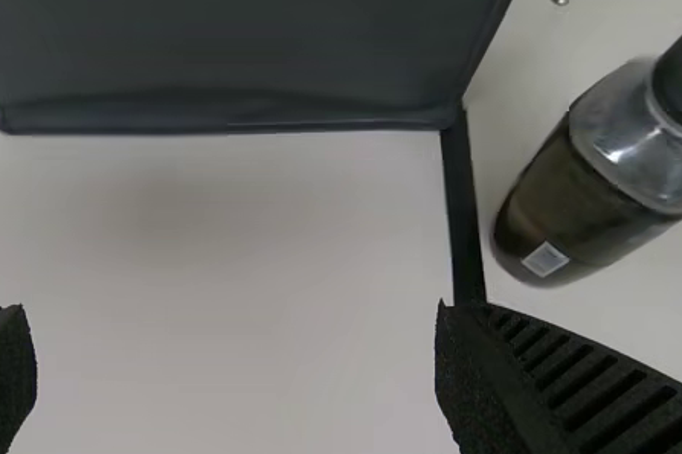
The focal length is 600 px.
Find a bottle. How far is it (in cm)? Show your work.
Location: (589, 197)
Endpoints: (596, 82), (681, 220)
Size in pixels = √((681 − 596)² + (220 − 82)²) = 162 px
Actual size ≈ 6.7 cm
Depth = focal length × actual size ÷ size in pixels = 600 × 6.7 ÷ 162 = 24.8 cm
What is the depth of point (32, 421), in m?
0.32
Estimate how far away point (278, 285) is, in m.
0.35
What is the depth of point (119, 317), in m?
0.34
